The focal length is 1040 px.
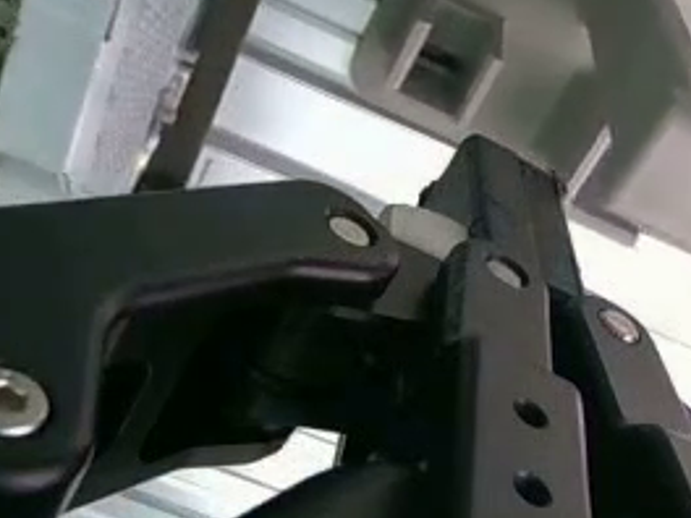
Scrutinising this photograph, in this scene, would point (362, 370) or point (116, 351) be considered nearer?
point (116, 351)

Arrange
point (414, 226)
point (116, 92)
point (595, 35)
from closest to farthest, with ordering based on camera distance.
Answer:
point (414, 226) < point (116, 92) < point (595, 35)

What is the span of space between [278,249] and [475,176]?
0.186ft

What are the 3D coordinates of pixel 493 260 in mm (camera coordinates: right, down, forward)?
(18, 0, 123)

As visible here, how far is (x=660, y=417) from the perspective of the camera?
0.108 metres

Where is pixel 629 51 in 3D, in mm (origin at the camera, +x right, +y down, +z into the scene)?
(79, -57, 280)

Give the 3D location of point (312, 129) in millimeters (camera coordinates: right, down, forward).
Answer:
(-12, -48, 390)

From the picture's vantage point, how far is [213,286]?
96 mm

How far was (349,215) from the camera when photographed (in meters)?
0.116

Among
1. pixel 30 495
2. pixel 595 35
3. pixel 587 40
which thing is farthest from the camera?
pixel 587 40

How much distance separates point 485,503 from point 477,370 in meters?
0.019

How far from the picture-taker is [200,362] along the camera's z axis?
104mm

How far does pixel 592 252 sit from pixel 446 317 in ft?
1.013

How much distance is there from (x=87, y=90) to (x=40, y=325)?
0.431ft

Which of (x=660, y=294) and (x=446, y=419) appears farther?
(x=660, y=294)

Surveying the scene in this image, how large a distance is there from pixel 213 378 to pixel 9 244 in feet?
0.088

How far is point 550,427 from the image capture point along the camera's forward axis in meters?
0.091

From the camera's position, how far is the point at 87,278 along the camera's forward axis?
0.288 ft

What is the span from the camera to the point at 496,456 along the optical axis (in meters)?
0.084

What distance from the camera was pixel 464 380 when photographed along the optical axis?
93 mm

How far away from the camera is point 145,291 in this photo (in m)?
0.090

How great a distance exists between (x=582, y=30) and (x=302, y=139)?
111mm

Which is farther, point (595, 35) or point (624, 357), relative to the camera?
point (595, 35)
